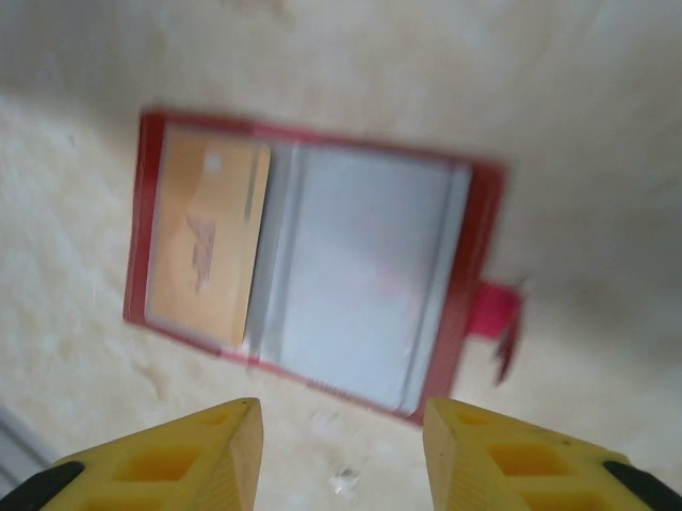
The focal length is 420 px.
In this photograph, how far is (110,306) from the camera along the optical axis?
0.219 meters

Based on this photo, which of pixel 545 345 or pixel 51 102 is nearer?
pixel 545 345

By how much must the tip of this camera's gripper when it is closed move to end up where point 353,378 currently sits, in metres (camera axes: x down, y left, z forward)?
(0.013, -0.004, 0.077)

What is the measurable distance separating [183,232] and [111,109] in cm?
7.8

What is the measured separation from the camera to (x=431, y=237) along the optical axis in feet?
0.517

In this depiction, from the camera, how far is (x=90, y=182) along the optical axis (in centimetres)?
21.4

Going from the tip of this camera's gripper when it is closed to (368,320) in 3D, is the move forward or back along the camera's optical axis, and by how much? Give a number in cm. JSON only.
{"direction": "forward", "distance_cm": 6.9}

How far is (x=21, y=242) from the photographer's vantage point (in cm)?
23.8

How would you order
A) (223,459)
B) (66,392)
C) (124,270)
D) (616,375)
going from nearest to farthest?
(223,459) → (616,375) → (124,270) → (66,392)

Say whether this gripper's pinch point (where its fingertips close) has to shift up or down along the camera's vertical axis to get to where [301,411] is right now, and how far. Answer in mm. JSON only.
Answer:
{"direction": "down", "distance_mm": 32}

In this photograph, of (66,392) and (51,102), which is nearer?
(51,102)

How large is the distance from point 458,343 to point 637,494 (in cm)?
10.0

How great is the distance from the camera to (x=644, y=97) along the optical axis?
0.130m

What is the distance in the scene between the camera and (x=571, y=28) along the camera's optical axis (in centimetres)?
13.5

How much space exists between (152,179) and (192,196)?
2.4cm

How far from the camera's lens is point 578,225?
14.1 centimetres

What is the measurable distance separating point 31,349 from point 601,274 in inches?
11.59

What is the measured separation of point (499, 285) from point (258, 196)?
0.099m

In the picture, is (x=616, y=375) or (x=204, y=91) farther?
(x=204, y=91)

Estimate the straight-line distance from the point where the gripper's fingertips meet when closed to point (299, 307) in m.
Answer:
0.081

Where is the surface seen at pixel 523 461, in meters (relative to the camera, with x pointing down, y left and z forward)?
(0.035, -0.032, 0.072)

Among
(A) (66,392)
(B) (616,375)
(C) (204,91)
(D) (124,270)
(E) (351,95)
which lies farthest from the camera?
(A) (66,392)

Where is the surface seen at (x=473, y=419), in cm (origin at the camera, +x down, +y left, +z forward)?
(3.0, -2.5, 7.9)

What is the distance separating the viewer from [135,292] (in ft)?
0.663

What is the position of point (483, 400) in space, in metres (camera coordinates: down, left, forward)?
(0.053, -0.054, 0.158)

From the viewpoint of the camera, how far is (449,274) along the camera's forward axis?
15.5 centimetres

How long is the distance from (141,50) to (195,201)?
80mm
